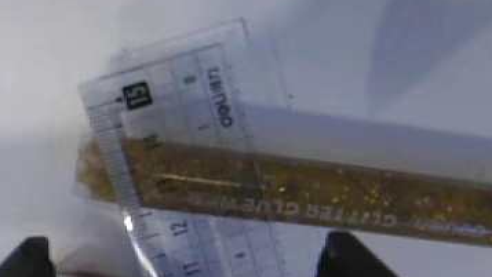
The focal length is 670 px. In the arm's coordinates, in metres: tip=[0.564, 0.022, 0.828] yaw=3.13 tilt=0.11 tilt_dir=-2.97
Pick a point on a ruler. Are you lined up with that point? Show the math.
Ruler: at (219, 274)
Where the gripper would land: (169, 184)
Offset right in the image ≈ 0.012 m
Offset up in the image ≈ -0.027 m
Image right, in the arm's axes = (cos(yaw), sin(yaw)) = (cos(3.13), sin(3.13)) = (-1.000, 0.012)
Image up, in the arm's axes = (-sin(yaw), cos(yaw)) = (-0.012, -1.000)
Move = offset right × image right + offset up × image up = 0.012 × (-1.000, 0.012) + (-0.027) × (-0.012, -1.000) = (-0.012, 0.027) m
Target = tip + move = (0.564, 0.022) + (-0.012, 0.027) = (0.552, 0.049) m
Length of the move = √((-0.012)² + 0.027²) = 0.030 m
Lined up (within 0.02 m)? 0.030 ≥ 0.02, so no
